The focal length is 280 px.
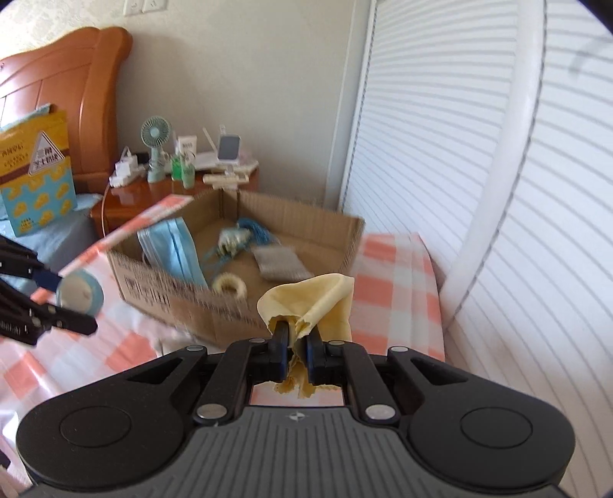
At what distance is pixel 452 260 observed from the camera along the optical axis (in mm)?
435

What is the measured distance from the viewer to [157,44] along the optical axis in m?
0.708

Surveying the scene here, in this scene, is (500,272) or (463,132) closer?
(500,272)

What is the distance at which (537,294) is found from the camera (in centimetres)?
22.2

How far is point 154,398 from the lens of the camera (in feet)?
0.186

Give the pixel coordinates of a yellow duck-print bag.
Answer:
(36, 169)

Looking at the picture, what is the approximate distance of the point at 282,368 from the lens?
9.2cm

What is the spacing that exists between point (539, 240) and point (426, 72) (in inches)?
17.82

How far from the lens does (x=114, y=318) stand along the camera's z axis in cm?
29.8

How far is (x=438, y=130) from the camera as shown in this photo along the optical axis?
460 millimetres

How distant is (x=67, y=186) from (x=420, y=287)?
92.2 cm

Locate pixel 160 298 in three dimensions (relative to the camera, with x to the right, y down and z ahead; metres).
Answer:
(-0.143, 0.038, 0.276)

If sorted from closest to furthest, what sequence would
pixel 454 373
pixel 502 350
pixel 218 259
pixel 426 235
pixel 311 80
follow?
pixel 454 373 < pixel 502 350 < pixel 218 259 < pixel 426 235 < pixel 311 80

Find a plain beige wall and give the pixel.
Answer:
(238, 77)

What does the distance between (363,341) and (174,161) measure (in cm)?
77.7

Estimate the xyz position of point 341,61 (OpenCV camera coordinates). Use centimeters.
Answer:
(16.3, -72.6, 83.3)

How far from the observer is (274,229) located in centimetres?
47.7

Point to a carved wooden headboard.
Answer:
(77, 88)

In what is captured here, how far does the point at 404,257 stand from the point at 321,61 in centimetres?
80.2

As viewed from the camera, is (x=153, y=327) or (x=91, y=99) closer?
(x=153, y=327)

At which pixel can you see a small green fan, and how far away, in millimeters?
(155, 149), 778 millimeters
